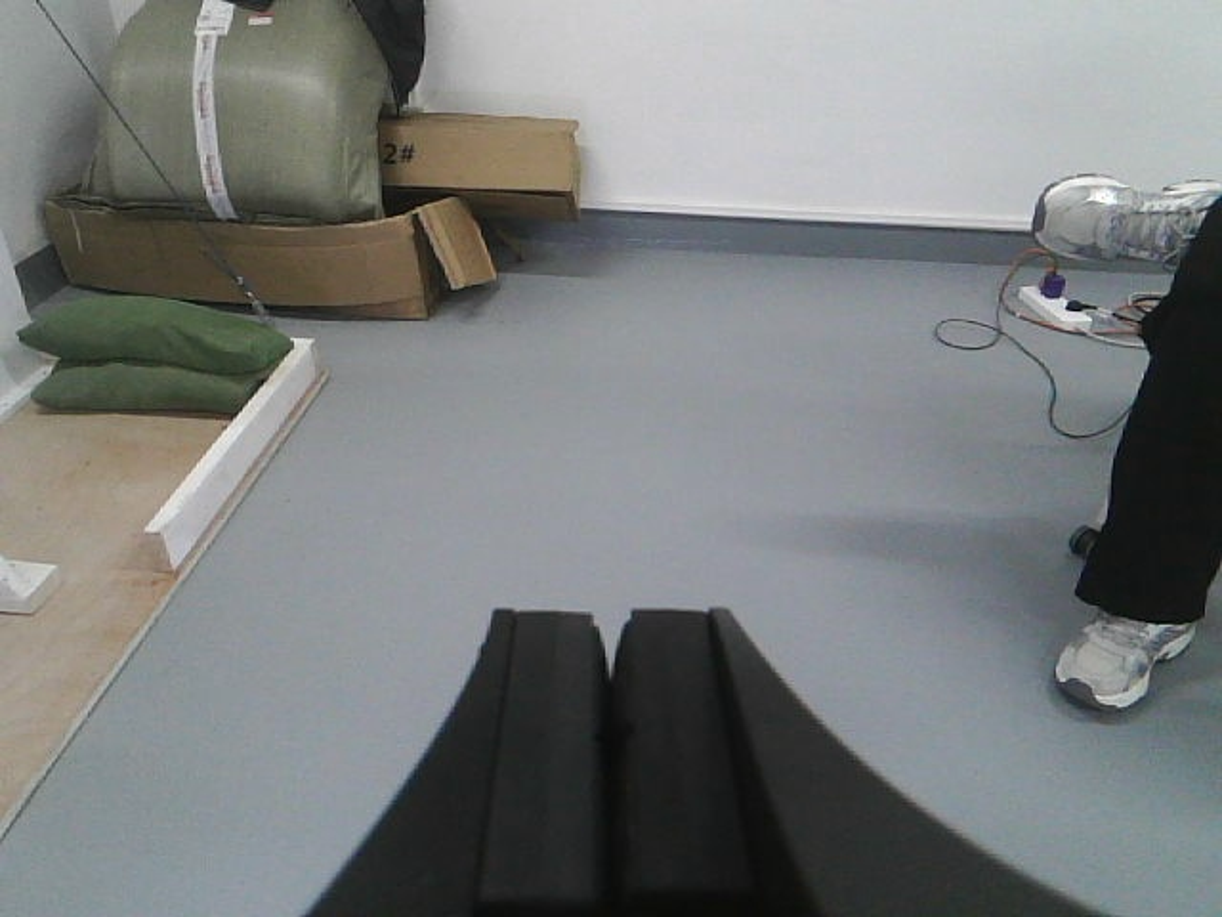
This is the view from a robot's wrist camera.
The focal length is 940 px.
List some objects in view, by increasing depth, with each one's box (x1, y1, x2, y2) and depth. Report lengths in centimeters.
1. white sneaker: [1031, 174, 1222, 267]; 124.1 cm
2. white sneaker: [1054, 611, 1195, 711]; 129.7 cm
3. white wooden beam: [145, 338, 325, 571]; 158.4 cm
4. wooden board: [0, 348, 325, 835]; 167.9 cm
5. green sandbag: [17, 296, 292, 374]; 184.1 cm
6. green sandbag: [31, 361, 267, 416]; 188.6 cm
7. green sandbag: [80, 0, 388, 222]; 211.5 cm
8. cardboard box: [44, 195, 496, 319]; 225.8 cm
9. cardboard box: [380, 113, 580, 220]; 239.0 cm
10. white power strip: [1018, 287, 1092, 331]; 239.3 cm

